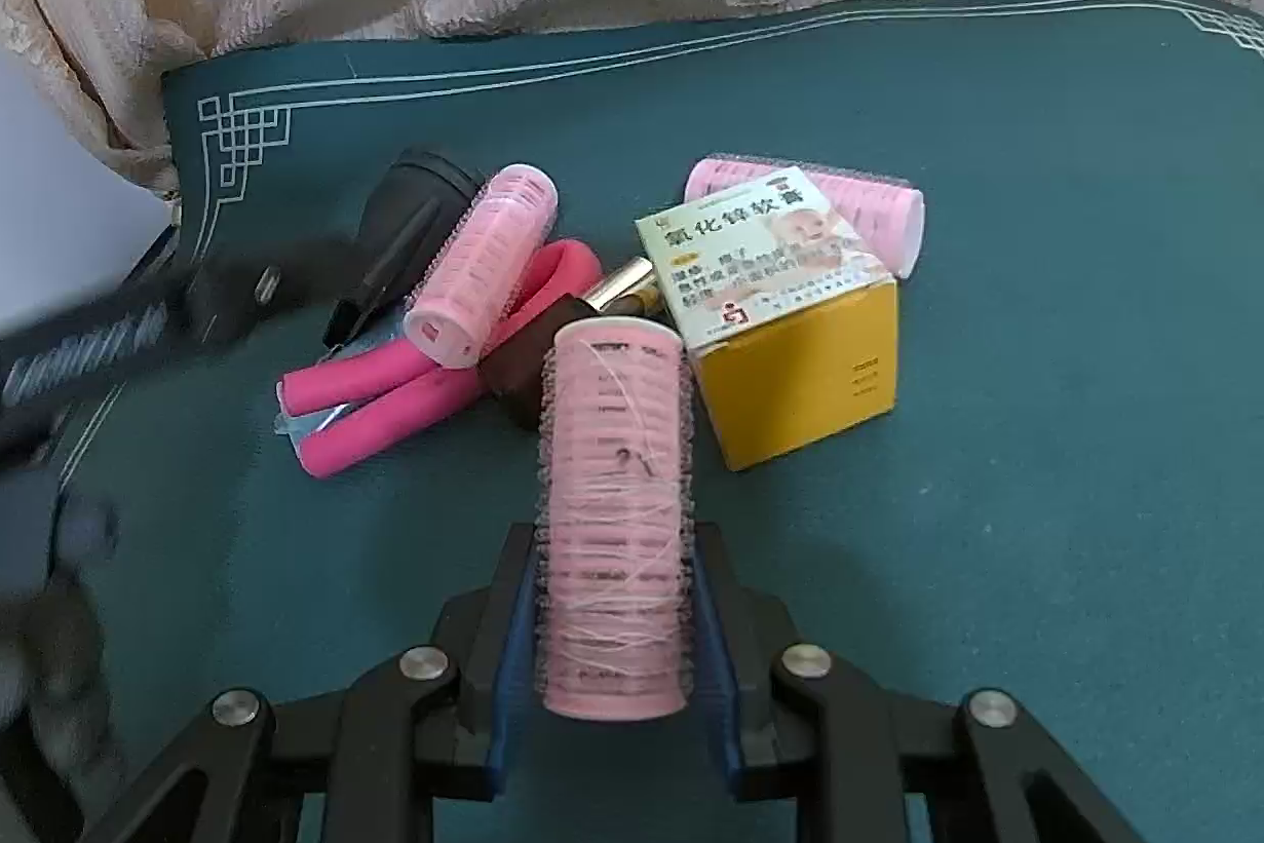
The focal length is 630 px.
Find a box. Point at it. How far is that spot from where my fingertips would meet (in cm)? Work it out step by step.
Where the fingertips would meet: pixel (616, 554), depth ≈ 12.9 cm
Box: pixel (779, 300), depth ≈ 11.7 cm
Ahead = object depth - fingertip depth = 11.7 - 12.9 = -1.2 cm
Right of the fingertips ≈ 3.1 cm
Down from the fingertips ≈ -5.2 cm
Straight-line distance = sqrt(ahead^2 + right^2 + down^2) = sqrt((-1.2)^2 + 3.1^2 + (-5.2)^2) = 6.2 cm
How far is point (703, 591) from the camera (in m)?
0.095
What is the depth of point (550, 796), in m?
0.112
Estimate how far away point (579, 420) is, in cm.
10.5
